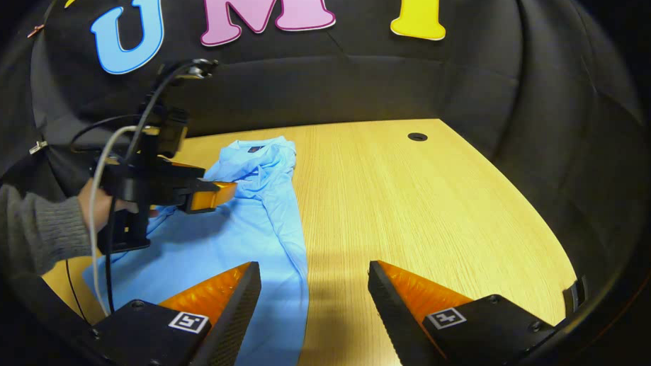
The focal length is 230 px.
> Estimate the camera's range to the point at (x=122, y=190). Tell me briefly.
That's 0.153 m.
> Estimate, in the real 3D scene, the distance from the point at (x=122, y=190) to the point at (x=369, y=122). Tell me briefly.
About 0.642 m, straight-line.
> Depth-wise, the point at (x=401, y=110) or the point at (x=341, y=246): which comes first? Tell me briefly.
It looks like the point at (x=341, y=246) is nearer.
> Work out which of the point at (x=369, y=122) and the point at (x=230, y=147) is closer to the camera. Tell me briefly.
The point at (x=230, y=147) is nearer the lens.
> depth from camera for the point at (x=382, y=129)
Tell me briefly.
Approximately 0.610 m.
